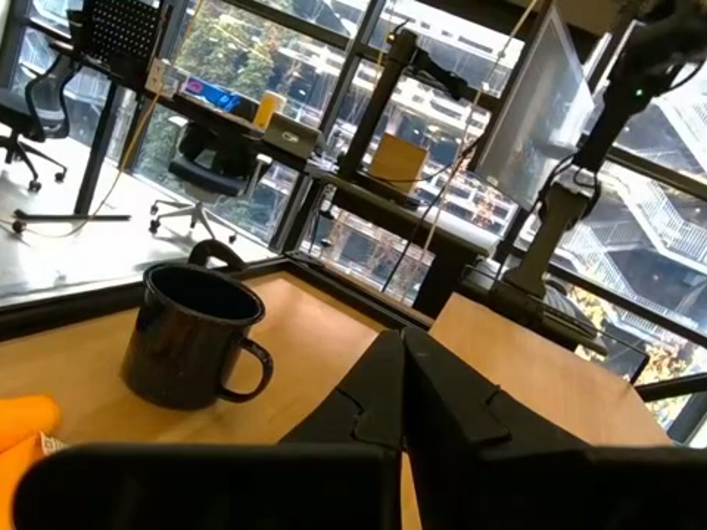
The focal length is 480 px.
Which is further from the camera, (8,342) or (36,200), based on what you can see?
(36,200)

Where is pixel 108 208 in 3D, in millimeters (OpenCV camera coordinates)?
(-1591, -367, 3076)

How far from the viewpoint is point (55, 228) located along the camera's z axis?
256.9 centimetres

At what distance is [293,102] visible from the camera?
3.602 m

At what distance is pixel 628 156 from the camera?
119.50 inches

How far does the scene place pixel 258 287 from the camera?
0.708m

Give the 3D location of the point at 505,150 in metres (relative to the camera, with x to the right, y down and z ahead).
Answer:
(0.345, -0.259, 1.083)

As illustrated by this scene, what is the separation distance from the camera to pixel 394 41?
1145 mm

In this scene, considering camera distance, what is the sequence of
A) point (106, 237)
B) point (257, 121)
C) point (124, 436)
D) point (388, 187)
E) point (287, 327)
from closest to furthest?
point (124, 436), point (287, 327), point (388, 187), point (257, 121), point (106, 237)

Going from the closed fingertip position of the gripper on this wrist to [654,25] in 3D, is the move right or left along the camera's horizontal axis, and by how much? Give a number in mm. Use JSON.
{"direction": "right", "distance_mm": 368}

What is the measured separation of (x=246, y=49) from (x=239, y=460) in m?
4.034

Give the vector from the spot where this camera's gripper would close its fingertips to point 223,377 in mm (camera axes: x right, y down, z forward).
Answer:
(-119, 74, 288)

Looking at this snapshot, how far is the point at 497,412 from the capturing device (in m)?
0.066

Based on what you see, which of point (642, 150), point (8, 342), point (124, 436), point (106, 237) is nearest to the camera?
point (124, 436)

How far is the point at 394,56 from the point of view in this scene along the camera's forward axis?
1.144 metres

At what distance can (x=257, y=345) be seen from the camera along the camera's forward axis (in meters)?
0.397

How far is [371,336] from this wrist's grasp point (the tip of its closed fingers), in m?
0.623

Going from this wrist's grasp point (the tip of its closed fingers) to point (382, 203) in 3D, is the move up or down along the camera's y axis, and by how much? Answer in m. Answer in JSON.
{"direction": "up", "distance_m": 0.169}

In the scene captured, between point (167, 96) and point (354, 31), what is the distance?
1756mm

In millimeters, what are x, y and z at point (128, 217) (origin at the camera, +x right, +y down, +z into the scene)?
(-1473, -313, 3112)

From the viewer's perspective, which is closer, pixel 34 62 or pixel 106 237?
pixel 106 237

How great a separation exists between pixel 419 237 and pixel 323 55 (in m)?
2.776

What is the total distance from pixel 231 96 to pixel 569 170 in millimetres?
1958

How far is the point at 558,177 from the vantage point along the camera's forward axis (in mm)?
863

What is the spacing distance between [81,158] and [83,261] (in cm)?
142.9

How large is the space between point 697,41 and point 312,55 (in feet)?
10.825
